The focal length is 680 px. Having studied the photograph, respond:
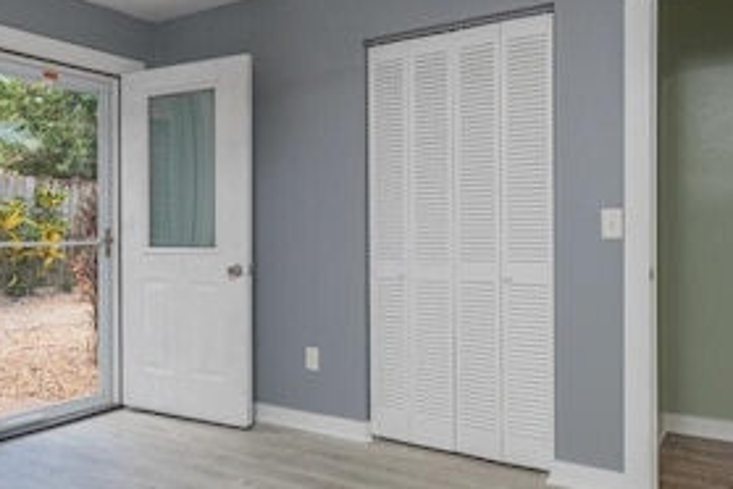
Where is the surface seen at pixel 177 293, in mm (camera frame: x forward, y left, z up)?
(3848, 1120, -277)

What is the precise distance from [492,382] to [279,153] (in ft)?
5.39

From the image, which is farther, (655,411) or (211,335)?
(211,335)

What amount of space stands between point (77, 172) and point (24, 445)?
5.31 feet

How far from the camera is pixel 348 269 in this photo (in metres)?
3.59

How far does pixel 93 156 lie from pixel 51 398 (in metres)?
1.55

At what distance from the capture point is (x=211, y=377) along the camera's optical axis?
3.73m

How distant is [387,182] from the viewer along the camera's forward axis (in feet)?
11.4

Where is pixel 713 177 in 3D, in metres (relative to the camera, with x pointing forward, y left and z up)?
(3.83, -1.79, 0.37)

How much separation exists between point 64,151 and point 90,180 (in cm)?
24

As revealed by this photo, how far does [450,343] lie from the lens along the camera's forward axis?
3358 mm

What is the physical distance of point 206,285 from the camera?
12.3ft

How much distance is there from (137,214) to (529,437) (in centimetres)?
246

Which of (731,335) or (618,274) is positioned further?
(731,335)

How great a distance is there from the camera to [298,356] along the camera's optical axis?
376 centimetres

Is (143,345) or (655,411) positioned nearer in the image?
(655,411)

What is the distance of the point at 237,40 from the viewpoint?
12.7 ft

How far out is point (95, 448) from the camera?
3278mm

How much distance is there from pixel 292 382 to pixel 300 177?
113 cm

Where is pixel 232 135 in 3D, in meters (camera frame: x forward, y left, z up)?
(3.65, 0.76, 0.61)

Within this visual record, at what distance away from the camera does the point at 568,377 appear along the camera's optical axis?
3060 mm
